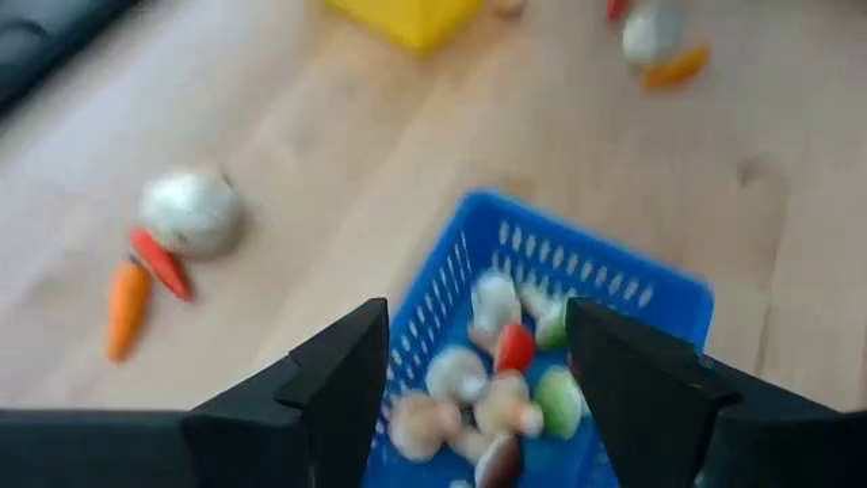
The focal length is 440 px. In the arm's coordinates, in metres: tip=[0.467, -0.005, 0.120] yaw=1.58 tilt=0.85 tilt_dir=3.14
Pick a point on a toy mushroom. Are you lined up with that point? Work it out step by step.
Toy mushroom: pixel (426, 419)
Spot straight below the gripper: (457, 397)
Gap right in the picture ~ -0.014 m
Gap up in the picture ~ -0.009 m
Picture right, in the arm's axes = (cos(yaw), sin(yaw)) = (cos(1.58), sin(1.58)) = (-0.009, 1.000)
Picture up, in the arm's axes = (-sin(yaw), cos(yaw)) = (-1.000, -0.009)
Move = gap right * picture right + gap up * picture up = -0.014 * (-0.009, 1.000) + (-0.009) * (-1.000, -0.009) = (0.009, -0.014) m
Goal = tip + move = (0.467, -0.005) + (0.009, -0.014) = (0.476, -0.019) m
Distance to move = sqrt(0.009**2 + (-0.014)**2) = 0.017 m
Lined up (within 0.02 m)? 0.017 < 0.02, so yes
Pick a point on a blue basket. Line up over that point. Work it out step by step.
Blue basket: pixel (504, 237)
Spot straight below the gripper: (457, 397)
Gap right in the picture ~ 0.023 m
Gap up in the picture ~ 0.072 m
Picture right, in the arm's axes = (cos(yaw), sin(yaw)) = (cos(1.58), sin(1.58)) = (-0.009, 1.000)
Picture up, in the arm's axes = (-sin(yaw), cos(yaw)) = (-1.000, -0.009)
Move = gap right * picture right + gap up * picture up = 0.023 * (-0.009, 1.000) + 0.072 * (-1.000, -0.009) = (-0.072, 0.022) m
Goal = tip + move = (0.467, -0.005) + (-0.072, 0.022) = (0.395, 0.017) m
Distance to move = sqrt((-0.072)**2 + 0.022**2) = 0.075 m
Lined up to begin with (within 0.02 m)? 0.075 >= 0.02, so no
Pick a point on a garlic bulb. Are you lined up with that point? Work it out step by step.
Garlic bulb: pixel (191, 209)
Spot straight below the gripper: (457, 397)
Gap right in the picture ~ -0.137 m
Gap up in the picture ~ 0.091 m
Picture right, in the arm's axes = (cos(yaw), sin(yaw)) = (cos(1.58), sin(1.58)) = (-0.009, 1.000)
Picture up, in the arm's axes = (-sin(yaw), cos(yaw)) = (-1.000, -0.009)
Move = gap right * picture right + gap up * picture up = -0.137 * (-0.009, 1.000) + 0.091 * (-1.000, -0.009) = (-0.090, -0.138) m
Goal = tip + move = (0.467, -0.005) + (-0.090, -0.138) = (0.377, -0.143) m
Distance to move = sqrt((-0.090)**2 + (-0.138)**2) = 0.165 m
Lined up (within 0.02 m)? 0.165 >= 0.02, so no
